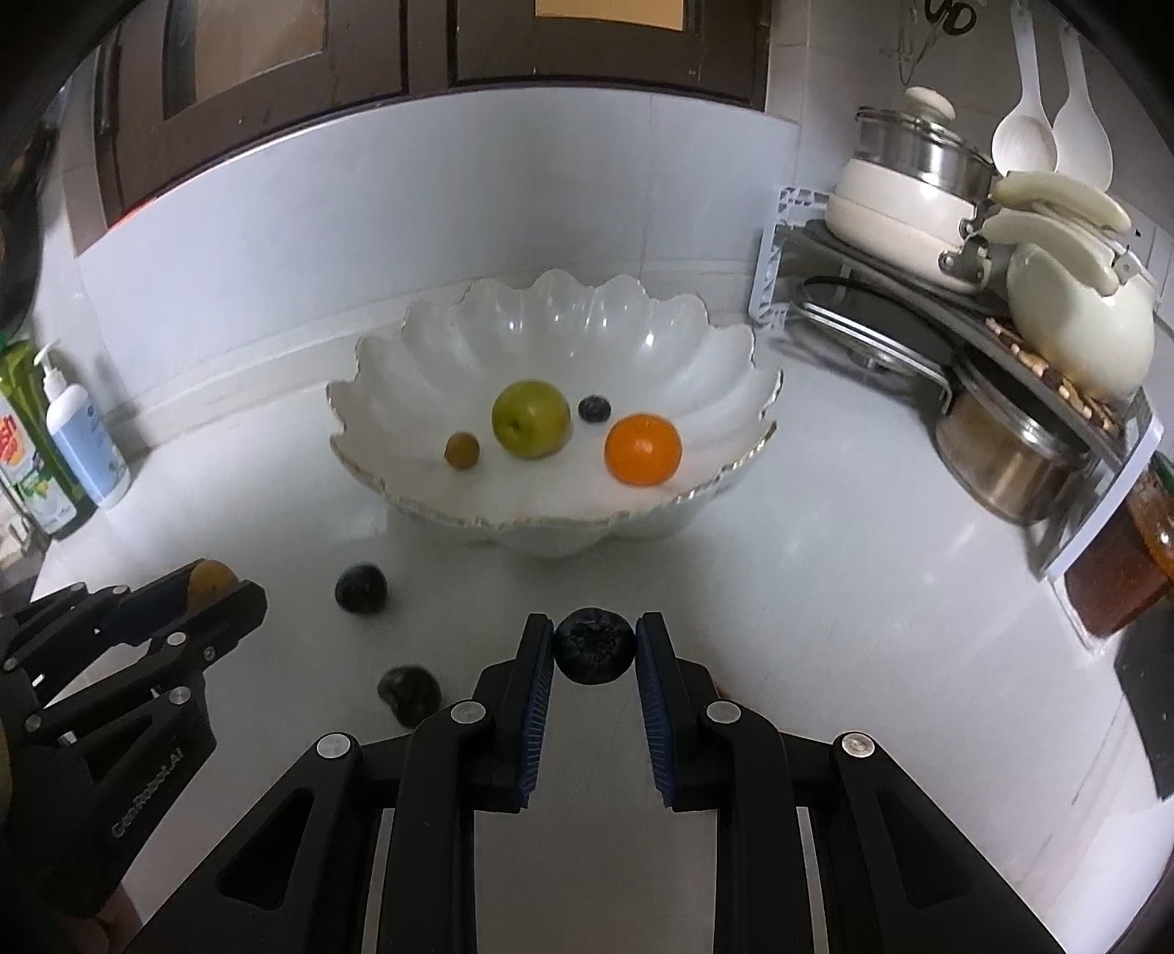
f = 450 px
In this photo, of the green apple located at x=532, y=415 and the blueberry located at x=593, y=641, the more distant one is the green apple.
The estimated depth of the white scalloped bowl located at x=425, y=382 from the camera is 0.322m.
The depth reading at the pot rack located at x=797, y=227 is 0.358m.
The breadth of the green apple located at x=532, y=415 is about 0.048m.
